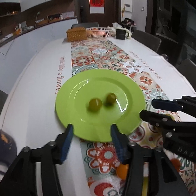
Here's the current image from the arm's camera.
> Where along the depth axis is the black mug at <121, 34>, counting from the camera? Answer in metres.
0.628 m.
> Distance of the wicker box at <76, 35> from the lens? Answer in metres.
0.588 m.
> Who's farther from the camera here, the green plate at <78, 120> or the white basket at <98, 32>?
The white basket.
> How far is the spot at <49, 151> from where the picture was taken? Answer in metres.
0.060 m.
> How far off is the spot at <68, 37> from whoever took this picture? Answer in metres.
0.584 m.
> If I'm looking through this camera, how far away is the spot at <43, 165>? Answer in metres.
0.044 m.
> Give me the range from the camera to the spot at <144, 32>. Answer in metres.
0.612 m.
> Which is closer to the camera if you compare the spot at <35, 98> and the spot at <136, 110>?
The spot at <136, 110>.
